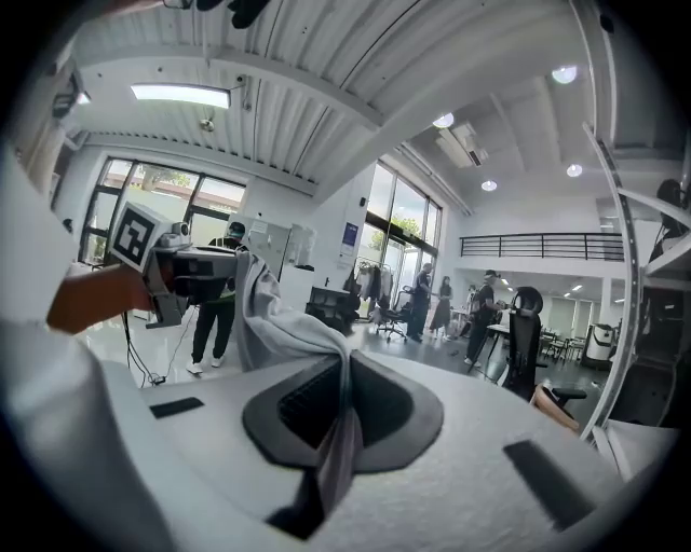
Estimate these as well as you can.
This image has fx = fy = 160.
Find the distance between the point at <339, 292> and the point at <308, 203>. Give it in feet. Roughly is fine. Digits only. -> 6
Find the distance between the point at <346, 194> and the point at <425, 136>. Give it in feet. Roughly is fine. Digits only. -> 10
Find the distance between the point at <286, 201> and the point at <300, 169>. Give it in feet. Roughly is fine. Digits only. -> 2
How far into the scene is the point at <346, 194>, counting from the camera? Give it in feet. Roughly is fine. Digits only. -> 11
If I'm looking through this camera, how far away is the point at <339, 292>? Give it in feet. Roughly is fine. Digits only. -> 10
